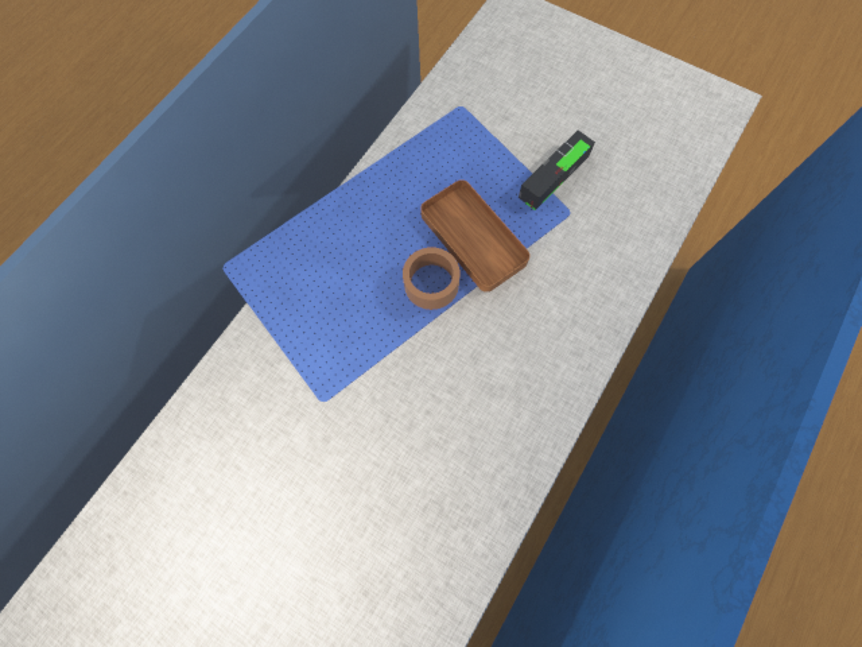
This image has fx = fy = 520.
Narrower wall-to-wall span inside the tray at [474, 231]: 0.10 metres
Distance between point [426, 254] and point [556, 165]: 0.30 metres
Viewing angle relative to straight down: 19°
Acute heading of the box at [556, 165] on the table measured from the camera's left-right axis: 46°
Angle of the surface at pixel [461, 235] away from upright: 90°
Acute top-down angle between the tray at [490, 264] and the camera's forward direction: 33°
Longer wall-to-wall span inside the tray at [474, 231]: 0.20 metres
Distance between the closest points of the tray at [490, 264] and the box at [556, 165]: 0.07 metres
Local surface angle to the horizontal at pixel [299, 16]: 90°
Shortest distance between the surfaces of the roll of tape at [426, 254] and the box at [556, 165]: 0.19 metres
